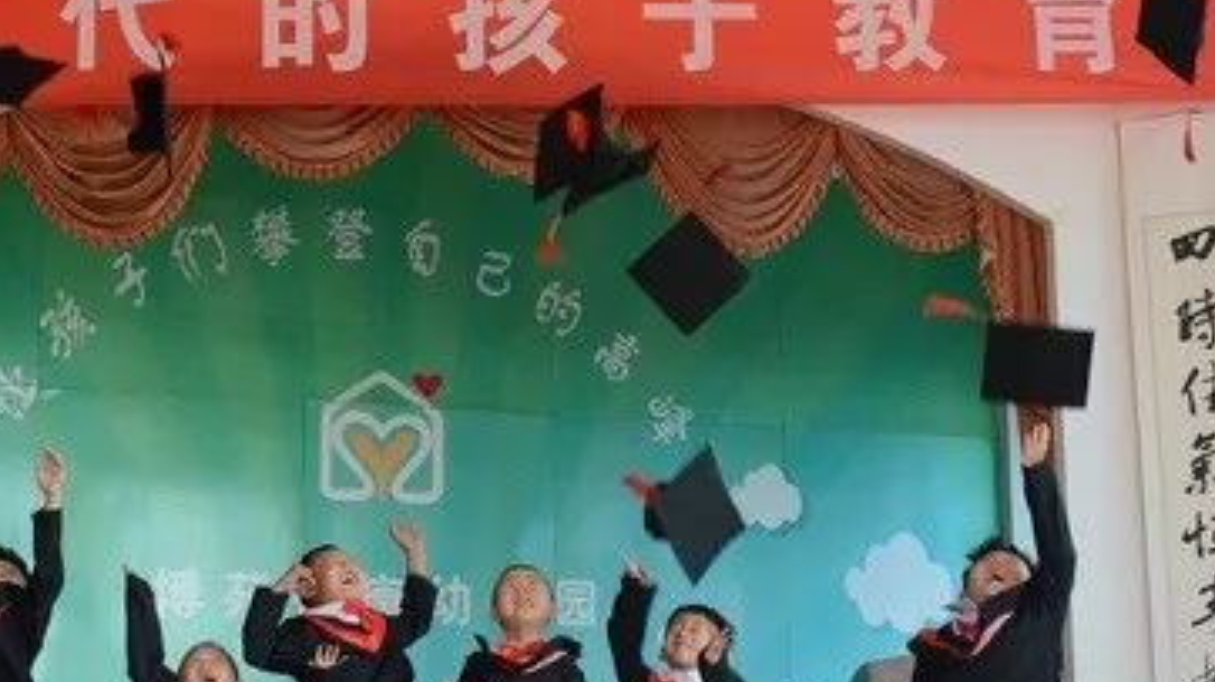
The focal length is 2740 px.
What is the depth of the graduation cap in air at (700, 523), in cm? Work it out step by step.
Edge pixels: (653, 482), (713, 566)
Real span ≈ 22.7 cm
Span in pixels = sqrt((713 - 653)^2 + (566 - 482)^2) = 103 px
Distance from the camera = focal length * real span / span in pixels = 2740 * 22.7 / 103 = 603.9 cm
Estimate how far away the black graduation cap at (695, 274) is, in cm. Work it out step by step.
Edge pixels: (655, 237), (723, 308)
Real span ≈ 24.3 cm
Span in pixels = sqrt((723 - 655)^2 + (308 - 237)^2) = 98 px
Distance from the camera = focal length * real span / span in pixels = 2740 * 24.3 / 98 = 679.4 cm
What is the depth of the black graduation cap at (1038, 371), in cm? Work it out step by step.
Edge pixels: (981, 366), (1093, 366)
Real span ≈ 24.5 cm
Span in pixels = 1093 - 981 = 112 px
Distance from the camera = focal length * real span / span in pixels = 2740 * 24.5 / 112 = 599.4 cm
